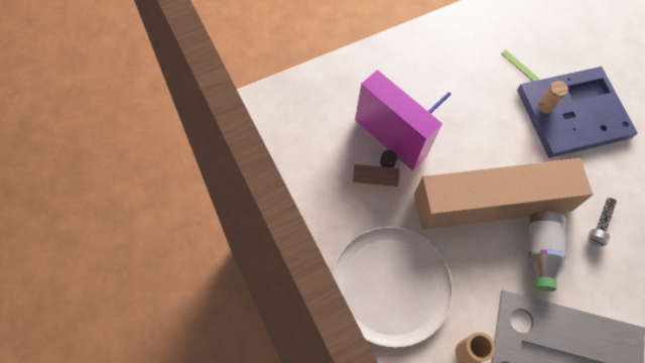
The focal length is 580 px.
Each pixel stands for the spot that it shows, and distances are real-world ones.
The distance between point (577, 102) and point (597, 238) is 244 mm.
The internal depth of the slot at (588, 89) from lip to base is 14 mm.
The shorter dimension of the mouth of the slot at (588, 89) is 32 mm.
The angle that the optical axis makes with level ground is 67°.
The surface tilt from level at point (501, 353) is 0°.
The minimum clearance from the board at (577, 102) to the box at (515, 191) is 34 mm.
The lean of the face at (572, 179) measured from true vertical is 90°.
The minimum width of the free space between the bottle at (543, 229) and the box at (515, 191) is 5 mm.
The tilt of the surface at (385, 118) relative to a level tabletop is 90°.
